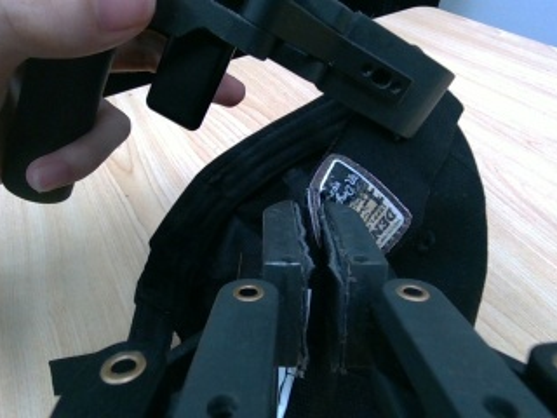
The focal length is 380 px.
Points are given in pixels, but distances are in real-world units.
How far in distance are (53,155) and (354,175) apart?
0.112 m

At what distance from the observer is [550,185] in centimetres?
26.7

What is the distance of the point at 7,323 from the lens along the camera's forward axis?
20.9 cm

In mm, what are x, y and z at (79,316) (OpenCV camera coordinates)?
(-112, 60, 211)

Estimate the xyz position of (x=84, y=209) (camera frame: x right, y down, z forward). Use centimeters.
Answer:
(-14.1, 0.1, 27.3)

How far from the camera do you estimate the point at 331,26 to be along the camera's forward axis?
0.098 m

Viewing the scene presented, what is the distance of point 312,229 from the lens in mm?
105

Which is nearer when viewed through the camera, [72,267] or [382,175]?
[382,175]

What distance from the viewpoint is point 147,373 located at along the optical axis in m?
0.055

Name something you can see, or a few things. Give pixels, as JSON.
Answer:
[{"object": "sewn label", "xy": [361, 204]}]

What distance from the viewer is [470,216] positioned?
144 millimetres

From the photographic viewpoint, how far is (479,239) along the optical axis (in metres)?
0.147

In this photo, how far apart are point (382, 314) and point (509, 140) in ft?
0.985

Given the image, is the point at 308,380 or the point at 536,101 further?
the point at 536,101

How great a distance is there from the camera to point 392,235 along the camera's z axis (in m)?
0.129

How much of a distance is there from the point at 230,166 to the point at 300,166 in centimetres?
3.0

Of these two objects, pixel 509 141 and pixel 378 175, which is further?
pixel 509 141

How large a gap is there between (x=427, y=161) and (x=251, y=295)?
96 mm
